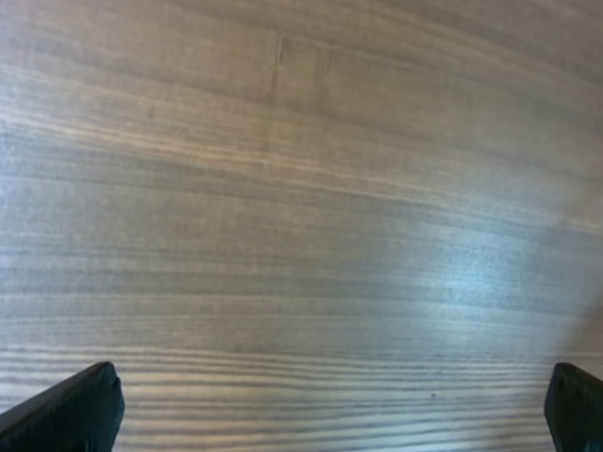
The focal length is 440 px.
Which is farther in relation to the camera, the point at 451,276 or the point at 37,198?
the point at 451,276

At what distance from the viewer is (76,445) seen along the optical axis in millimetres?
85

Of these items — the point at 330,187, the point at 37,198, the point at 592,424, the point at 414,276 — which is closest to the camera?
the point at 592,424

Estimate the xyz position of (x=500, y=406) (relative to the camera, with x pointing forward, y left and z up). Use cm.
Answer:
(36.8, -17.3, -15.8)

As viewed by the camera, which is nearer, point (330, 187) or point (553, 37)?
point (330, 187)

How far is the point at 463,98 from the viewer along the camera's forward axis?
1.188 feet

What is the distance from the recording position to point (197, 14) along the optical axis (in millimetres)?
295

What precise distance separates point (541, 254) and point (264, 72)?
289mm

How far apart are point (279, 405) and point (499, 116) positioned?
0.979 ft

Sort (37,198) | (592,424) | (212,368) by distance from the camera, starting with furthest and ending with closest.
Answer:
1. (212,368)
2. (37,198)
3. (592,424)

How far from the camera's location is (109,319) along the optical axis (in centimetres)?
27.4

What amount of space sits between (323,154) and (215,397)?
0.182 m

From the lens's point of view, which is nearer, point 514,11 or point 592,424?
point 592,424

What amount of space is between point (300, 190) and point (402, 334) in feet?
0.451

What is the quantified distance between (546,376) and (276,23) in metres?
0.379

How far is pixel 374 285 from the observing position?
0.332 m

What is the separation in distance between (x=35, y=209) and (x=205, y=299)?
0.361 ft

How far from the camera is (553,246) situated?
0.392 m

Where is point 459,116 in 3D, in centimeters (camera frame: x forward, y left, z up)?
(36.0, -13.3, 9.2)

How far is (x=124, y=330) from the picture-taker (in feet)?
0.908

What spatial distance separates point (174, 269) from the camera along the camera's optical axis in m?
0.287

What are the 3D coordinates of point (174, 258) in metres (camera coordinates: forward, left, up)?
(0.287, 0.080, -0.021)

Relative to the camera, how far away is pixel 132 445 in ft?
0.907
